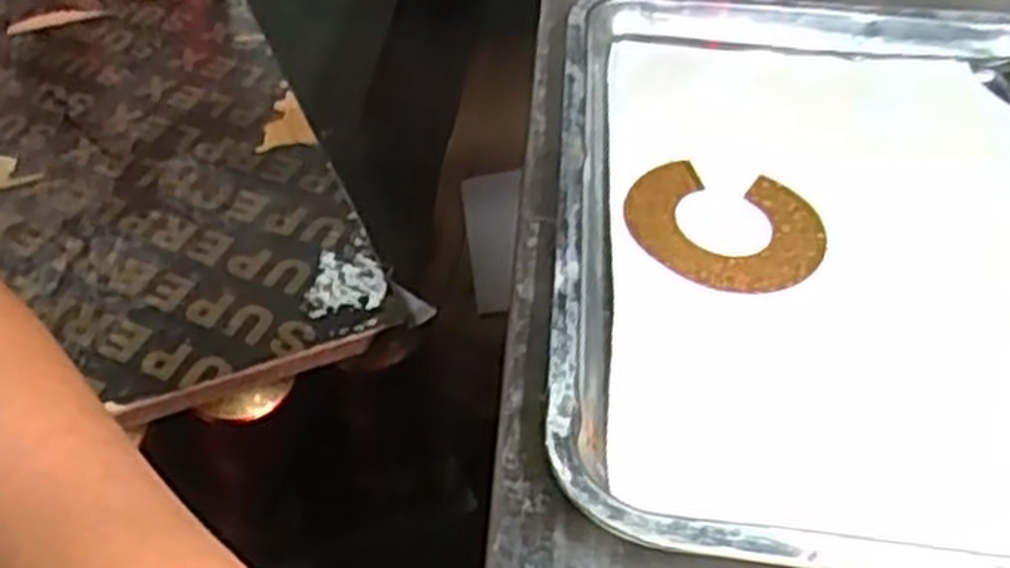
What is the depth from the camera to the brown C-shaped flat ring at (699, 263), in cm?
44.1
